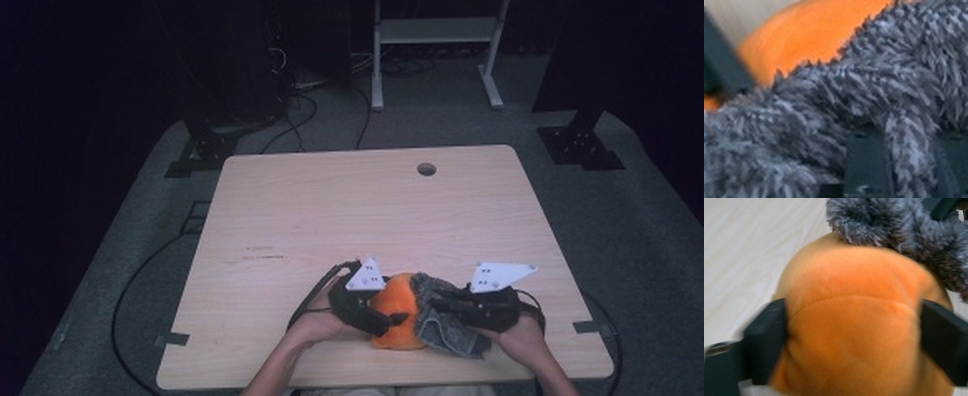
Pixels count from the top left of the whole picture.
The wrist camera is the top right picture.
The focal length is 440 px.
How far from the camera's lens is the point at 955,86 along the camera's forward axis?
97mm

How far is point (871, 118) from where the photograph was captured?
0.097 meters

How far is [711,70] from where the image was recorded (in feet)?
0.459

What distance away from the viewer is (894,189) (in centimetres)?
8.5

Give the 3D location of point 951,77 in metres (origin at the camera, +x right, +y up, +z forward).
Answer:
(0.026, 0.005, 0.098)

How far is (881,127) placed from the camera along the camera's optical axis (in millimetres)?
95

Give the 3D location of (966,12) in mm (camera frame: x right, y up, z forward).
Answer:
(30, 20, 99)

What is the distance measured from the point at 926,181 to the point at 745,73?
73mm

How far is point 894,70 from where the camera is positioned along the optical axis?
0.096 meters

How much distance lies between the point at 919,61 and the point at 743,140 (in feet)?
0.142

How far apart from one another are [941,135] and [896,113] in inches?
0.42

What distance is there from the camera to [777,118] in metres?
0.098

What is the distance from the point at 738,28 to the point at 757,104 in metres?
0.217

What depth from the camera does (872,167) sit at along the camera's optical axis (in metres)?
0.081

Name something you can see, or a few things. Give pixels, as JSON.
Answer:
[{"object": "orange ball", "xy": [813, 28]}]
